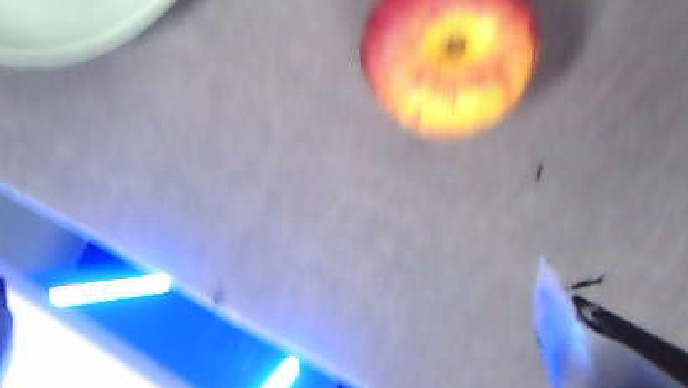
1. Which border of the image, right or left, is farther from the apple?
left
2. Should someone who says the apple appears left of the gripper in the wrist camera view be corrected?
yes
